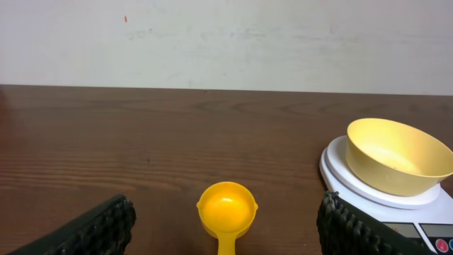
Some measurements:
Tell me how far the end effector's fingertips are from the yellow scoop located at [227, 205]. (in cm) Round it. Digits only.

20

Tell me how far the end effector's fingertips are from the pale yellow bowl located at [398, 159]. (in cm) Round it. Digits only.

33

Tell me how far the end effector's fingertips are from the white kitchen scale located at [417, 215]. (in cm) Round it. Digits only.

29

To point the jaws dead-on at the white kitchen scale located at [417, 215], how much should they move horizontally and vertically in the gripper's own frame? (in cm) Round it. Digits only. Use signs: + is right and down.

22, 14

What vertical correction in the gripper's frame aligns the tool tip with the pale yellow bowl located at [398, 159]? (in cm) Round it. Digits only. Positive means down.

11

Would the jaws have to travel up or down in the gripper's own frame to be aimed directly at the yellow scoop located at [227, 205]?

down

